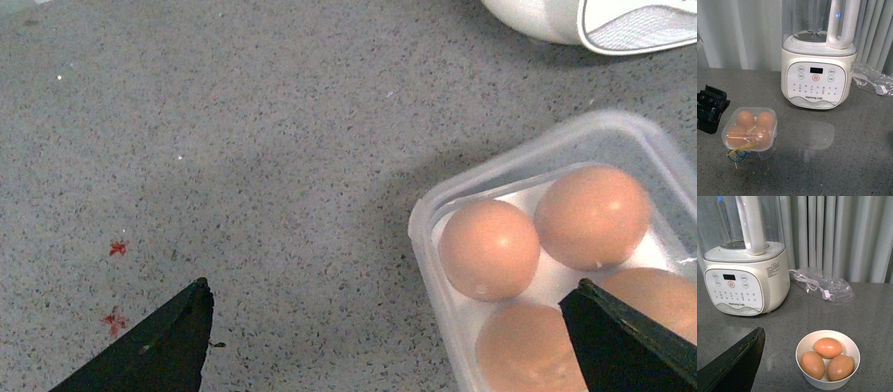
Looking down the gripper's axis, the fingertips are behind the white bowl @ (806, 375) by 93mm.
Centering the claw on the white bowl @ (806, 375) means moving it 23mm to the left and 183mm down.
